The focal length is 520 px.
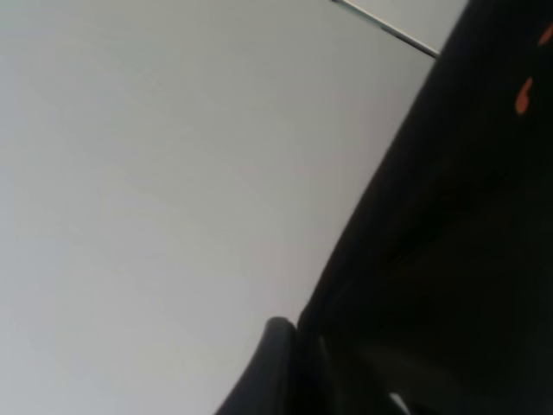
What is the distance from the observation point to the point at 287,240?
42.0 centimetres

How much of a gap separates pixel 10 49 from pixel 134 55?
100mm

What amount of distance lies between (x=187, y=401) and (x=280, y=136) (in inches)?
8.67

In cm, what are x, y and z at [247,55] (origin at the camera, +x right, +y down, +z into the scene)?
(-2.9, -13.4, 45.7)

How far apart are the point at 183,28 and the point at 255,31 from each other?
0.204 feet

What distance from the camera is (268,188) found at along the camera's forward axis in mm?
430

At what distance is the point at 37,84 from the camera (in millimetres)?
434

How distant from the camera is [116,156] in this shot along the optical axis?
16.73 inches

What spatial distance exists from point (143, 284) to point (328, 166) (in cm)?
17.6

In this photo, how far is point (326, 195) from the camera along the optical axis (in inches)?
17.01

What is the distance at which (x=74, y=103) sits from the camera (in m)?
0.433

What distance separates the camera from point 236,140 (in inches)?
17.20

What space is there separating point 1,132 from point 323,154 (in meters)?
0.260

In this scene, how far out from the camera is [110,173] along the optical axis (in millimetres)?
421

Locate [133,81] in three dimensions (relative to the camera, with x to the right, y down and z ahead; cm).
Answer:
(-12.4, -10.8, 44.2)

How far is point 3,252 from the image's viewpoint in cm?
39.8

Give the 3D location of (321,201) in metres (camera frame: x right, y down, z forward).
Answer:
(0.033, -0.008, 0.431)

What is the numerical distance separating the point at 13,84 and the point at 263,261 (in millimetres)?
251
